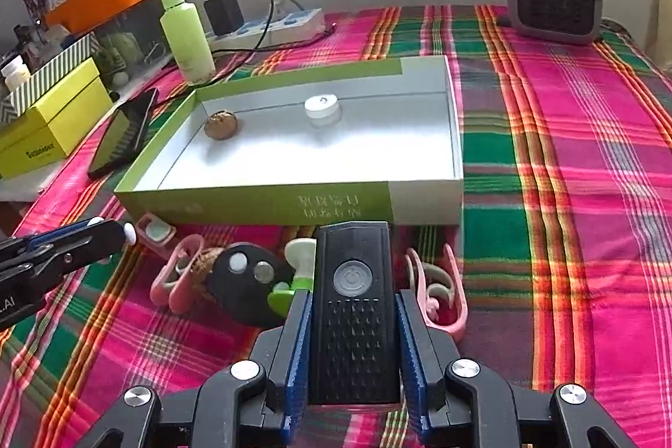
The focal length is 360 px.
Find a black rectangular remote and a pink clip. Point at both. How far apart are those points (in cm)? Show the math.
Black rectangular remote: at (354, 334), depth ≈ 10.5 cm
Pink clip: at (172, 289), depth ≈ 18.6 cm
Gap in the image plane ≈ 10.4 cm
Depth gap = 18.6 - 10.5 = 8.1 cm
Straight-line distance = sqrt(gap in the image plane^2 + depth gap^2) = sqrt(10.4^2 + 8.1^2) = 13.2 cm
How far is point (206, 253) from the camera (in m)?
0.182
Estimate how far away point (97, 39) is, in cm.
49.6
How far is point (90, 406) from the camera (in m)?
0.150
